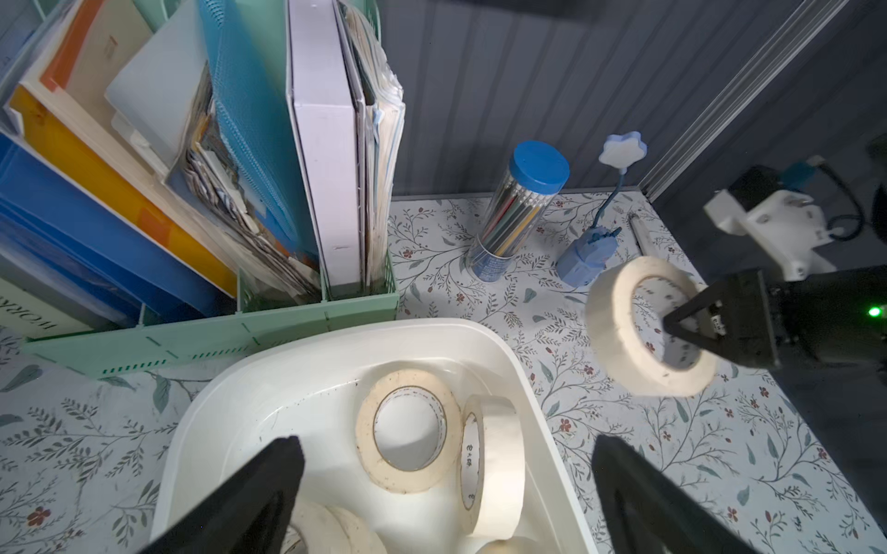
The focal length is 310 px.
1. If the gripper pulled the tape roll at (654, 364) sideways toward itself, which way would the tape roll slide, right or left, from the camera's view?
left
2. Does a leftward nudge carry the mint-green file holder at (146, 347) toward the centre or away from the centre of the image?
away from the centre
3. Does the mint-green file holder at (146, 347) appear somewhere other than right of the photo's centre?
yes
